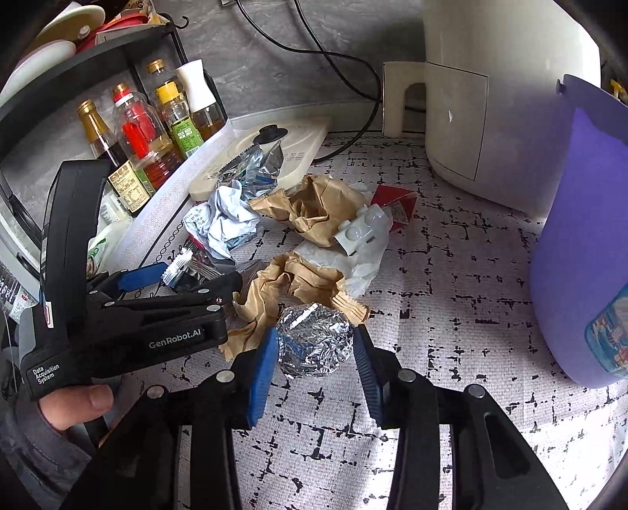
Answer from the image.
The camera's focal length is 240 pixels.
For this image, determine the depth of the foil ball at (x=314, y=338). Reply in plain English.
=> About 0.117 m from the camera.
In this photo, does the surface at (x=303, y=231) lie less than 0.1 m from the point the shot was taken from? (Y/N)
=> N
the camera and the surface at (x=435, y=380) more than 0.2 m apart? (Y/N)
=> N
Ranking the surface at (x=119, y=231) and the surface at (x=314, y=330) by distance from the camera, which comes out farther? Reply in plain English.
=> The surface at (x=119, y=231) is more distant.
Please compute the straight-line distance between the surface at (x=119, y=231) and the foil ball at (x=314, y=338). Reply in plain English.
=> Approximately 0.388 m.
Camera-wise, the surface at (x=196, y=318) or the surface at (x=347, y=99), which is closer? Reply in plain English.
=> The surface at (x=196, y=318), I think.
